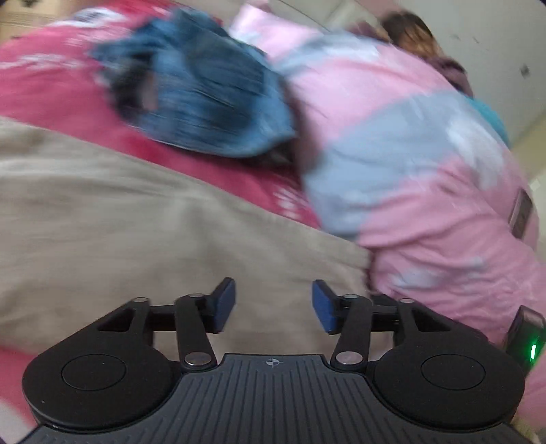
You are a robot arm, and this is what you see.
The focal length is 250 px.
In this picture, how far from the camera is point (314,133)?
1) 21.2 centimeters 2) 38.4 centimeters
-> 2
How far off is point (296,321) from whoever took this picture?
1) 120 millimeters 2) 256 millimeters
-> 2
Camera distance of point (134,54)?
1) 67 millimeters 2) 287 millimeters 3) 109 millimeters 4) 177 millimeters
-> 2
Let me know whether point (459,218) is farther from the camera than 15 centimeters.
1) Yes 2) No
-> 1
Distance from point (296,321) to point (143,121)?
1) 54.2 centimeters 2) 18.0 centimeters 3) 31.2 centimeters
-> 3
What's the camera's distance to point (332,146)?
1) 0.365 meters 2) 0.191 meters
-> 1
